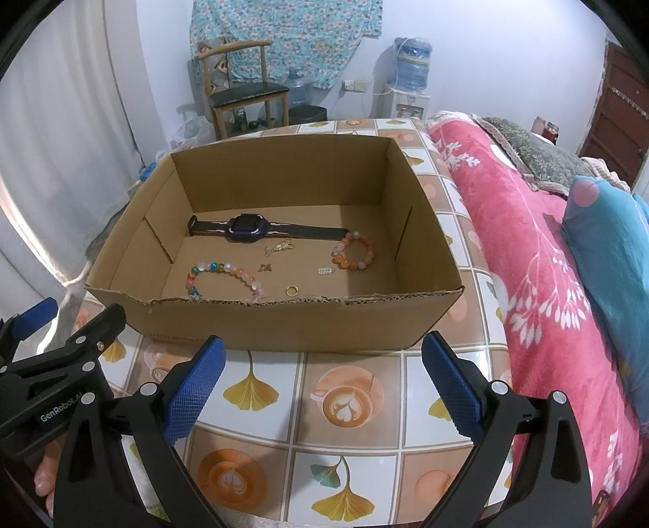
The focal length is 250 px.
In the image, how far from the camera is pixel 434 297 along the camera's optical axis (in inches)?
5.67

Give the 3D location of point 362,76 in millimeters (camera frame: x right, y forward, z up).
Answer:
(290, 1380, 1367)

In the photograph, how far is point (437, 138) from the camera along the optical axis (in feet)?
1.685

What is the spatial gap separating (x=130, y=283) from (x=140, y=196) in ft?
0.318

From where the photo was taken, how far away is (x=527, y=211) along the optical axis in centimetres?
31.1

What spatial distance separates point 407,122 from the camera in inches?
20.66

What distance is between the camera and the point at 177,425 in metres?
0.059

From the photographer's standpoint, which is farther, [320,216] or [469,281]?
[320,216]

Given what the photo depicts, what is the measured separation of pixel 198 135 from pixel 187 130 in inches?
7.31

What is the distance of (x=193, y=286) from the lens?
0.267 metres

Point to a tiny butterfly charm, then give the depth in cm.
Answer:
(266,267), 29.0 cm

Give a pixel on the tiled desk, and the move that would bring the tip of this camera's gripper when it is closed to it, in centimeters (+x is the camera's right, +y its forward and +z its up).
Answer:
[345,402], offset (2.1, 7.4, -8.5)

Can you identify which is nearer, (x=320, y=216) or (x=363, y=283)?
(x=363, y=283)

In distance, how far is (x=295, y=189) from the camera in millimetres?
331

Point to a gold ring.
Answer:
(291, 289)

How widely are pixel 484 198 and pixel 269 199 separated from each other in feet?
1.180

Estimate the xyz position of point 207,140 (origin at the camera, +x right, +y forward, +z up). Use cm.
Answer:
(-71.3, 129.2, 79.7)

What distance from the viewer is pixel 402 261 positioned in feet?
0.859

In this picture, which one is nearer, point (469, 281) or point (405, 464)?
point (405, 464)

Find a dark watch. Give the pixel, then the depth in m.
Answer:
(248, 228), 0.308 m

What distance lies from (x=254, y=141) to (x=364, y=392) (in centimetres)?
30.5

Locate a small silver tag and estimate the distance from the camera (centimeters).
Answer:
(323, 271), 28.6 centimeters

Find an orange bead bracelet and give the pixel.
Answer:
[355,253]
